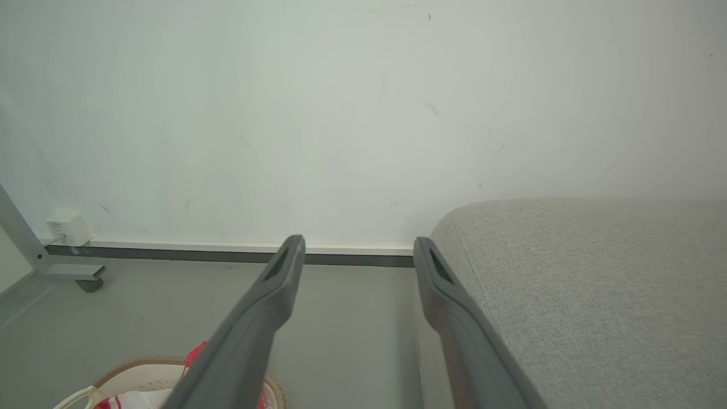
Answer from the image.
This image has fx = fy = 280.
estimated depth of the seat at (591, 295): 23.6 centimetres.
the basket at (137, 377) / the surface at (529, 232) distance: 60.5 centimetres.
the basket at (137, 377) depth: 41.4 centimetres.
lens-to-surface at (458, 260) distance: 34.4 centimetres.
